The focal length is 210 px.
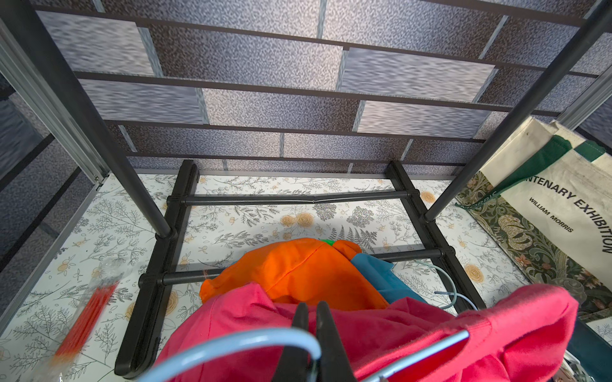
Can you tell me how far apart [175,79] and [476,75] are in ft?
2.13

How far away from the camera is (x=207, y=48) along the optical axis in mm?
393

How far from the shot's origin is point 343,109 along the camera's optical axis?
512 mm

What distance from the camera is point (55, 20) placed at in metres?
0.34

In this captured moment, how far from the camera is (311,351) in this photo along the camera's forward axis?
6.8cm

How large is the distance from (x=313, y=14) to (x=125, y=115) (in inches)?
17.02

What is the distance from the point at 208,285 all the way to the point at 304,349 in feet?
0.85

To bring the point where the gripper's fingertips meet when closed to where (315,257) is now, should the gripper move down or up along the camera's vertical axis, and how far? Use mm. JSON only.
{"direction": "down", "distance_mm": 43}

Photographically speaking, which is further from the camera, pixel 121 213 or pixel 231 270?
pixel 121 213

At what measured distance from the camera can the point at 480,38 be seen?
1.430ft

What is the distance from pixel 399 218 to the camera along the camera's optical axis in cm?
53.9

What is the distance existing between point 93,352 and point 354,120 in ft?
2.01

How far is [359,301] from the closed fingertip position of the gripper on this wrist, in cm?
21.9

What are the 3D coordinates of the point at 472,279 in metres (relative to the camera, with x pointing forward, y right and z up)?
(0.461, 0.349, -0.180)

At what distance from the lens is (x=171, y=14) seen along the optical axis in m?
0.35

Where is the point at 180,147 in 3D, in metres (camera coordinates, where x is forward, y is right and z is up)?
(0.530, -0.318, 0.097)

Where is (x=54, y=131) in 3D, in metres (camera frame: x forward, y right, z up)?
(0.437, -0.518, 0.111)

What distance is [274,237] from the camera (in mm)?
461

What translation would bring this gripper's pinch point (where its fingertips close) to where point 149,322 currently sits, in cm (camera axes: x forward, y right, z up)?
(22.4, -23.8, -13.4)

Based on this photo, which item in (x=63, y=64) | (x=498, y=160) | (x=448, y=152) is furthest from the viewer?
(x=448, y=152)

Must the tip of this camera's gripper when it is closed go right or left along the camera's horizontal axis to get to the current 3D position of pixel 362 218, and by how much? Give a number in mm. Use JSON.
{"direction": "right", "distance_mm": 129}

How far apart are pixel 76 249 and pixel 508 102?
99.9 centimetres

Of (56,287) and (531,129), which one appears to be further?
(531,129)

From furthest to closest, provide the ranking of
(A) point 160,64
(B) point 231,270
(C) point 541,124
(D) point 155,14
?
(C) point 541,124
(A) point 160,64
(D) point 155,14
(B) point 231,270

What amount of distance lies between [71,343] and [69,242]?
18.4 cm

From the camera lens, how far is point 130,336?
0.30 m

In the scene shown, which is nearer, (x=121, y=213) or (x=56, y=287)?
(x=56, y=287)
